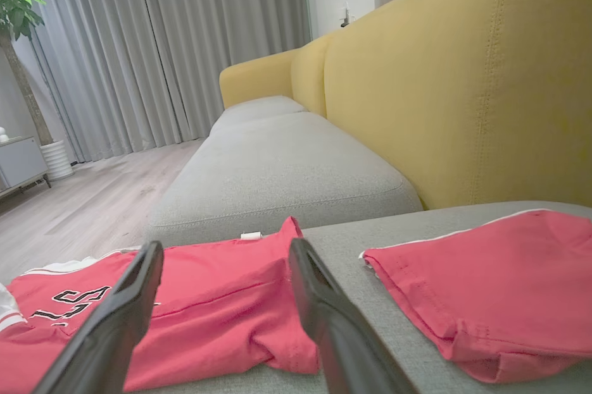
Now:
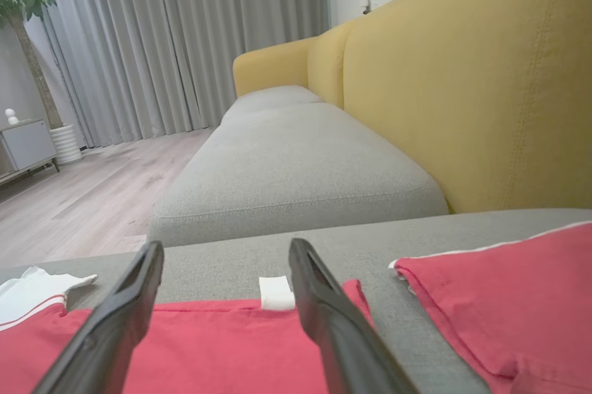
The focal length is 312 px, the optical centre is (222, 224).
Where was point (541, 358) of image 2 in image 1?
[477, 321]
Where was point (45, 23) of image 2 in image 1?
[33, 42]
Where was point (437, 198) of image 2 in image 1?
[410, 198]
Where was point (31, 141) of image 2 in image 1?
[22, 158]
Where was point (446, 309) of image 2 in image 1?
[404, 288]
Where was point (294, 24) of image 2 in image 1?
[277, 37]
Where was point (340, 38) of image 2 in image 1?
[320, 50]
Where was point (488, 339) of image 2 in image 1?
[437, 310]
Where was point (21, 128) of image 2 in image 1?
[11, 145]
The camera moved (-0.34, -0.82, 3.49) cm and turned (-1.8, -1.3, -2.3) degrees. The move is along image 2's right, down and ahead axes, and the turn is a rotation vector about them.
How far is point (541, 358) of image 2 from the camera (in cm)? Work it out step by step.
Same point in image 1: (477, 321)
Lens distortion: too large to triangulate
Depth by eye: about 15.0 cm
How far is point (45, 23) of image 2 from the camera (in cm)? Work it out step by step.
Same point in image 1: (33, 42)
Lens distortion: small
With the camera's turn undone = (33, 42) rotated by (1.8, 1.3, 2.3) degrees = (47, 24)
Parallax in x = 47 - 45 = 2 px, too small to triangulate
Depth by eye: about 330.2 cm
